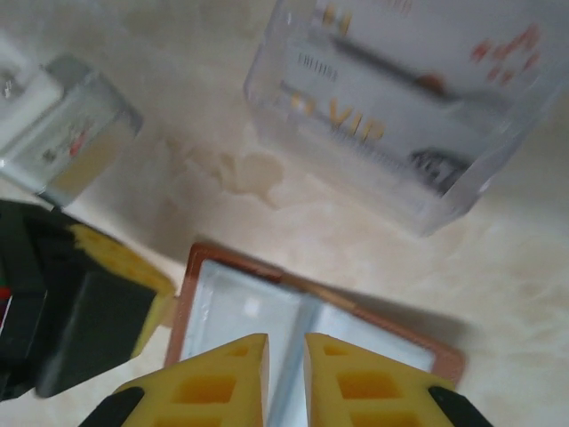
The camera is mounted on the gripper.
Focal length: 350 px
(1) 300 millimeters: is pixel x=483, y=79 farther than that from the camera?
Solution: no
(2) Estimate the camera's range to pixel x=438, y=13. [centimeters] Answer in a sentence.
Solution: Pixel x=438, y=13 is at a depth of 11.9 centimeters.
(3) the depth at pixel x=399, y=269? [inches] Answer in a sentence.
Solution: The camera is separated from pixel x=399, y=269 by 7.2 inches.
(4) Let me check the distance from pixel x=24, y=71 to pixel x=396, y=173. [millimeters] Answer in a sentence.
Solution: Measured point to point, pixel x=24, y=71 and pixel x=396, y=173 are 141 millimeters apart.
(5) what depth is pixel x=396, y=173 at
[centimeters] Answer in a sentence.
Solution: The distance between the lens and pixel x=396, y=173 is 15.9 centimeters.
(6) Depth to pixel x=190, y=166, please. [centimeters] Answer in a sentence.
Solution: Pixel x=190, y=166 lies at roughly 20.9 centimeters from the camera.
